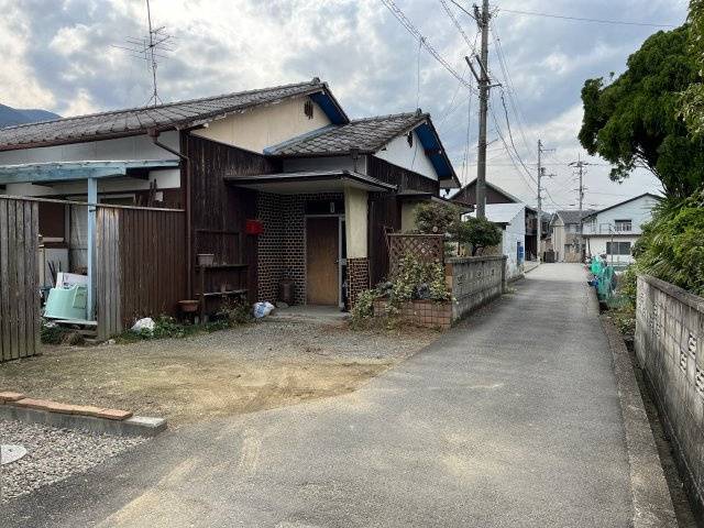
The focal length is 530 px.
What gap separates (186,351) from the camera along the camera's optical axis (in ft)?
25.4

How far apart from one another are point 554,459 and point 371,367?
3.17 m

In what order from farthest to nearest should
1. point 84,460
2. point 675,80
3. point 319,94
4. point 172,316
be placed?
point 319,94 → point 675,80 → point 172,316 → point 84,460

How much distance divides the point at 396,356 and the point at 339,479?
159 inches

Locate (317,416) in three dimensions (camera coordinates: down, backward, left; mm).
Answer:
(1377, -4750, 313)

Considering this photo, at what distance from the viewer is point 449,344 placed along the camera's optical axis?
8312 millimetres

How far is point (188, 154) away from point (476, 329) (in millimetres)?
6264

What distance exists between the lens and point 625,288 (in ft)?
41.1

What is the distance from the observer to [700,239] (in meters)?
5.76

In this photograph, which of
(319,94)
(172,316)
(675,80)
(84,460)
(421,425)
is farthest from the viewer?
(319,94)

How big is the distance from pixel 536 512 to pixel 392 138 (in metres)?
10.4

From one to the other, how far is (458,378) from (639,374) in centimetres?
274

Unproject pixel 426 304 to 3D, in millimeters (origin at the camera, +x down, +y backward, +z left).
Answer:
(742, -9719, -1373)

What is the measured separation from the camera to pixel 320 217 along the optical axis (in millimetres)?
12461

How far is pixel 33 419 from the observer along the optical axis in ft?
15.0

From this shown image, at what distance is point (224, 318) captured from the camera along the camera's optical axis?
33.7 feet

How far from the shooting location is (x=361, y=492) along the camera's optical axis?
3.32 m

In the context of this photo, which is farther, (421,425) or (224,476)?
(421,425)

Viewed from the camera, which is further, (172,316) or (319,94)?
(319,94)

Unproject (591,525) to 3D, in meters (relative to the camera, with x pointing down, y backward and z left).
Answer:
(1.48, -2.98, -1.36)

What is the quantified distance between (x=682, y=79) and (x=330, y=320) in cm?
913

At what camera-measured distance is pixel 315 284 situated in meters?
12.8

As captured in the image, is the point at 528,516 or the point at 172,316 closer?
the point at 528,516
